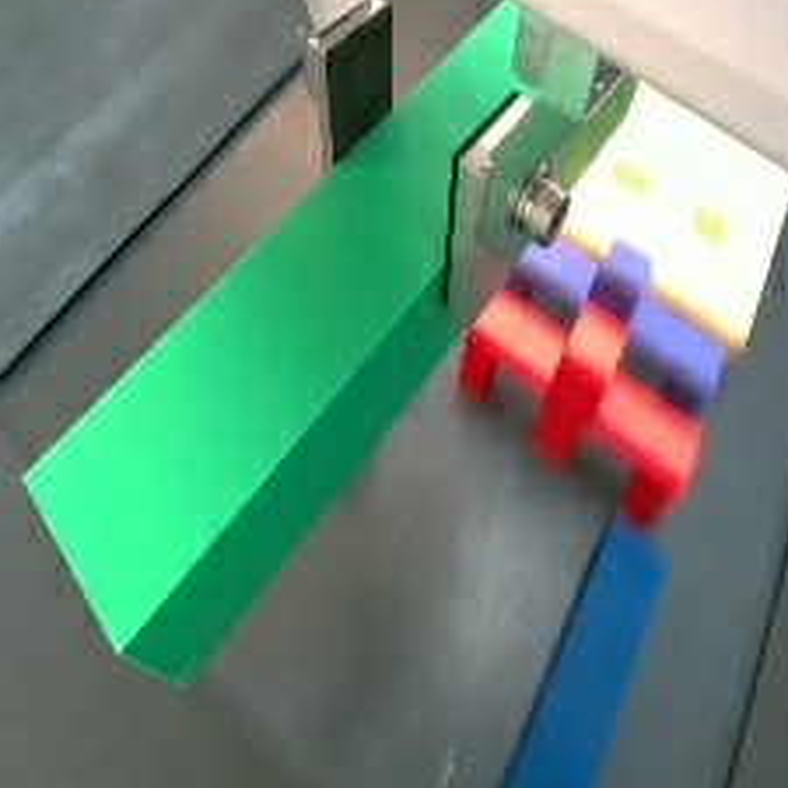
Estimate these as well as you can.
Input: gripper aperture needed for the red block located at (597, 344), in millimetres? Number only.
Output: 31
Input: Tell me how long the red block located at (597, 344) is, end to end. Use millimetres. Number only.
Output: 101
Input: Estimate the distance between the camera and the red block located at (597, 344). Use millimetres. Number only.
Output: 334
